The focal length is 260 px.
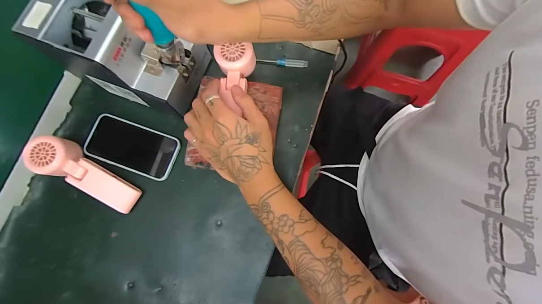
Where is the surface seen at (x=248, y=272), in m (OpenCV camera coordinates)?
(-0.035, 0.186, 0.396)

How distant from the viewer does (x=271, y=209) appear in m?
0.331

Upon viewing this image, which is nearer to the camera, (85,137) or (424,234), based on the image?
(424,234)

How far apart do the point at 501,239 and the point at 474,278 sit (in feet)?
0.163

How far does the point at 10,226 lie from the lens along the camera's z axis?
0.396m

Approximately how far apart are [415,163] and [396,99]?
90.7cm

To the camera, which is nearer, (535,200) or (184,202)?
(535,200)

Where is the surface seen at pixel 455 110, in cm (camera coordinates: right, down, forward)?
(20.6, -4.6, 28.8)

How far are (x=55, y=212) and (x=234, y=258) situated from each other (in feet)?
0.951

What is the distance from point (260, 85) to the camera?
40.7 cm

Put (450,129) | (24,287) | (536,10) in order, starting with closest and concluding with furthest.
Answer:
1. (536,10)
2. (450,129)
3. (24,287)

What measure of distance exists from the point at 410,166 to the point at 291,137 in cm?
18.0

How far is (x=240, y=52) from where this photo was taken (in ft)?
1.235

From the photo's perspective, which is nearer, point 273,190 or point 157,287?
point 273,190

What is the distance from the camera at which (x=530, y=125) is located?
0.656 feet

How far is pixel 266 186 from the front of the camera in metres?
0.334

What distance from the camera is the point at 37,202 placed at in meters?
0.406

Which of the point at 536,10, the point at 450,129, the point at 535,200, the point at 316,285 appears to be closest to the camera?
the point at 535,200

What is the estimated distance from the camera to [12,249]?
1.281ft

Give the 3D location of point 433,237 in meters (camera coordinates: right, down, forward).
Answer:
(0.180, 0.095, 0.286)

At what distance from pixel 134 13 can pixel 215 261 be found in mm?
344

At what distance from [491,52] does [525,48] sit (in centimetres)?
3.7

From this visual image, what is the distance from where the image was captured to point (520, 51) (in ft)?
0.719
